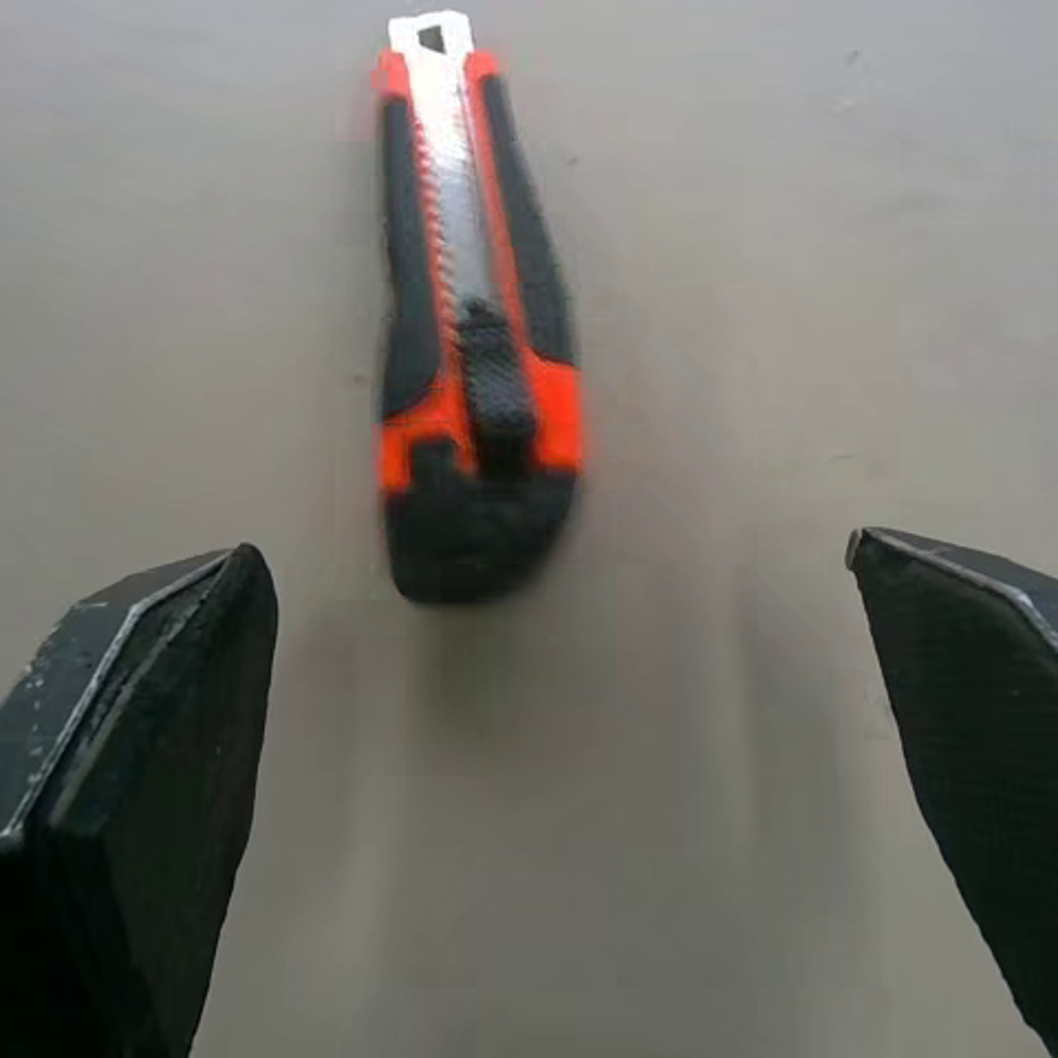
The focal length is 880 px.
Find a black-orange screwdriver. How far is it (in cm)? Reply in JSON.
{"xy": [479, 406], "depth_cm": 15.3}
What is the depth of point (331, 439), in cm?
15.7
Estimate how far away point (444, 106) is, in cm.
20.2
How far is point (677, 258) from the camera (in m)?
0.186
